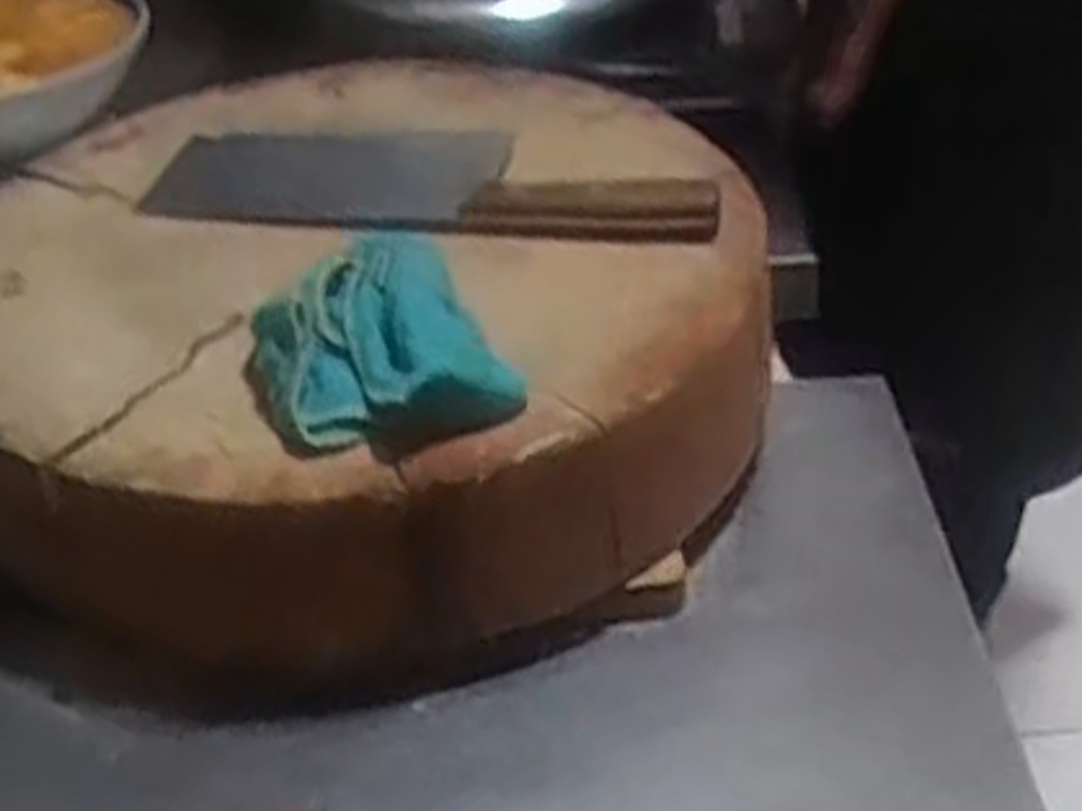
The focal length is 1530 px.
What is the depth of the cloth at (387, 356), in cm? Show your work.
Opposite edges: (247, 374), (524, 376)
True span ≈ 11.8 cm
Span in pixels = √((524 − 247)² + (376 − 374)²) = 277 px
Depth = focal length × true span ÷ span in pixels = 1530 × 11.8 ÷ 277 = 65.2 cm
